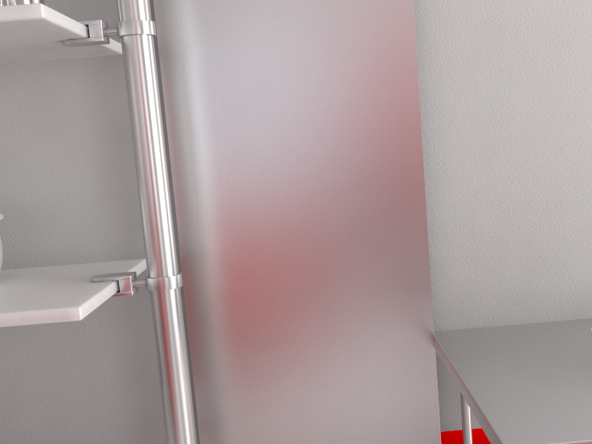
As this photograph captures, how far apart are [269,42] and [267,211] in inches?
15.5

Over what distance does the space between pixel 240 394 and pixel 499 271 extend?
72 cm

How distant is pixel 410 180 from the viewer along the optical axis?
1790 millimetres

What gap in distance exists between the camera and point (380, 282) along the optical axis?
5.97ft

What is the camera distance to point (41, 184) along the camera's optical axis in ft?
6.17

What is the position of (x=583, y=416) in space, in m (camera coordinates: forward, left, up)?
(1.23, -0.48, -0.33)

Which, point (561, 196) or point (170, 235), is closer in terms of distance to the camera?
point (170, 235)

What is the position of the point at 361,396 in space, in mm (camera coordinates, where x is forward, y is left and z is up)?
(1850, -163, -431)

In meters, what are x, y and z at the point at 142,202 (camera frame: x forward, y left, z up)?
(1.54, 0.31, 0.04)

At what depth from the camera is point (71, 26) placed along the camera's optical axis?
141cm

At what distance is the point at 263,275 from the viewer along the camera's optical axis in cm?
182

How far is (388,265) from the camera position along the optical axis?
1.81m

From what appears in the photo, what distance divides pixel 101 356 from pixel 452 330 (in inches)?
34.9

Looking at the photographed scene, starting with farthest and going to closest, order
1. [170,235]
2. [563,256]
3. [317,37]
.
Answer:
[563,256] > [317,37] > [170,235]

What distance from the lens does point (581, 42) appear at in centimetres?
182

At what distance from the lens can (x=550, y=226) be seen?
187 centimetres

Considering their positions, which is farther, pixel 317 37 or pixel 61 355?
pixel 61 355

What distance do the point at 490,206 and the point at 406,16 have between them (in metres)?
0.51

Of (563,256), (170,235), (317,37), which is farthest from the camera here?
(563,256)

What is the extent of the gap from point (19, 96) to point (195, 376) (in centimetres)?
80

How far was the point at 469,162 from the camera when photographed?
1853 millimetres

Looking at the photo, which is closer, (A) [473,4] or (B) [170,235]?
(B) [170,235]

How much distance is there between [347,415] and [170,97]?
0.88m
